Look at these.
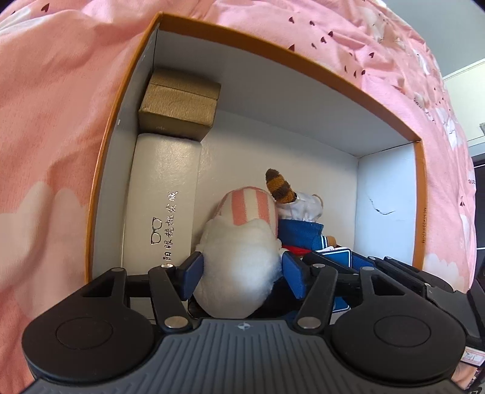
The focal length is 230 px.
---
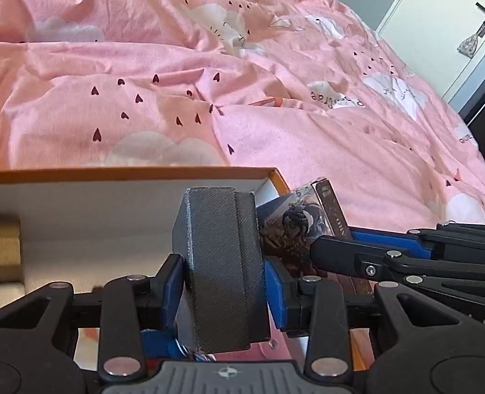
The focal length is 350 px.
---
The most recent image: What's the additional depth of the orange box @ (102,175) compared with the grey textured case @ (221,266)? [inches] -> 4.6
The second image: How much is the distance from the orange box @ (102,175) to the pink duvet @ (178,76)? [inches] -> 12.1
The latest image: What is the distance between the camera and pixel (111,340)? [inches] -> 2.7
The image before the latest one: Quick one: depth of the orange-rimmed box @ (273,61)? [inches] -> 5.7
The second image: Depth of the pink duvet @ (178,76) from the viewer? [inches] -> 20.2
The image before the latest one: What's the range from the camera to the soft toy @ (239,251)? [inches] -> 5.7
